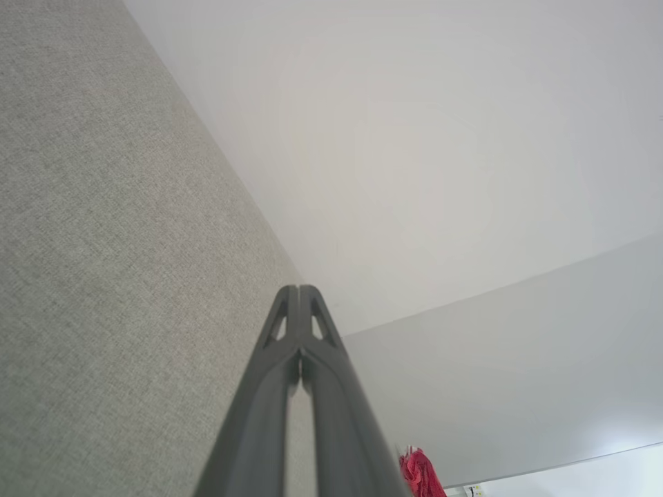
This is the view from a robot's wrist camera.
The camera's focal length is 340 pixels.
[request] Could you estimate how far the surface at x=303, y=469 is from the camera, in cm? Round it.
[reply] 28
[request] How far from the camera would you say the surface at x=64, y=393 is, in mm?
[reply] 137
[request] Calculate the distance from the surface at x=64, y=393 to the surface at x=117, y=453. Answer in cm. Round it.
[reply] 4
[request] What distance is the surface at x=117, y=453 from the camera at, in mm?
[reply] 150
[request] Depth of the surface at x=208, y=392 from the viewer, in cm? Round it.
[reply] 21
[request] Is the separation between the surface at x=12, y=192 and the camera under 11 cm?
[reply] No.
